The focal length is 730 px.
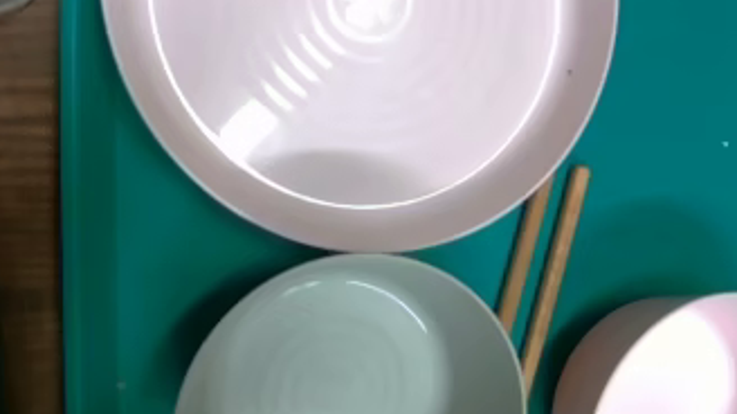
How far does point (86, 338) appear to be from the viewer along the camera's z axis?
0.825 ft

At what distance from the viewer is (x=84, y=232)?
0.812 ft

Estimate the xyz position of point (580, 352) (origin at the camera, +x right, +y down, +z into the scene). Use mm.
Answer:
(88, 60, 299)

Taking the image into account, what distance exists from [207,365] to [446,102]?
130 millimetres

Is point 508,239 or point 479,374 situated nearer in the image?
point 479,374

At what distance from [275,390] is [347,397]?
0.028m

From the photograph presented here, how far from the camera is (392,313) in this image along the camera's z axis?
0.280 meters

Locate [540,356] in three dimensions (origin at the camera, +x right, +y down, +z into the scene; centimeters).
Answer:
(7.2, 6.2, 30.0)

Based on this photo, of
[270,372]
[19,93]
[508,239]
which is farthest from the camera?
[508,239]

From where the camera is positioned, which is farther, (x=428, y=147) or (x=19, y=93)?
(x=428, y=147)

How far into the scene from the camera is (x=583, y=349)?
29.8 centimetres

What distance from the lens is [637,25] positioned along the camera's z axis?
0.999ft

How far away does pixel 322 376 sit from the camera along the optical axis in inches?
10.88

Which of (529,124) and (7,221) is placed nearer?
(7,221)

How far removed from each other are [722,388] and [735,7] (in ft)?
0.560

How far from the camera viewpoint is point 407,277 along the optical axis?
260mm

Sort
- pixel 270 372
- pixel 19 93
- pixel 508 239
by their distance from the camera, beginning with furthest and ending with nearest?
pixel 508 239 > pixel 270 372 > pixel 19 93

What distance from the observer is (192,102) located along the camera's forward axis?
0.833 feet

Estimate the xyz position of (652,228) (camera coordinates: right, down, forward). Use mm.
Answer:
(124, 9, 316)

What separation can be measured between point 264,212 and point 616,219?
153 millimetres

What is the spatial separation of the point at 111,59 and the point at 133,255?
0.222ft

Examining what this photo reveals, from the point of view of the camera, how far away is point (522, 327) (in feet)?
0.986

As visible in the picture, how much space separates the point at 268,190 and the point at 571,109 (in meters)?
0.120
